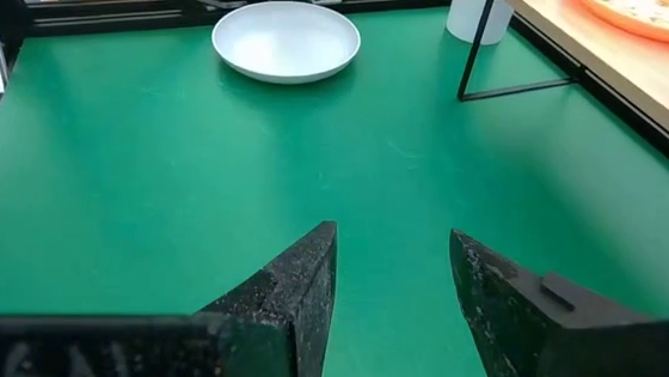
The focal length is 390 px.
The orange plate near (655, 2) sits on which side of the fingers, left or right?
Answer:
Right
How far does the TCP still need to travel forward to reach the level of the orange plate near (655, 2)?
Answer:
305 millimetres
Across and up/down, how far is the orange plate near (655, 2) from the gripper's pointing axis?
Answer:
281 millimetres right, 75 millimetres up
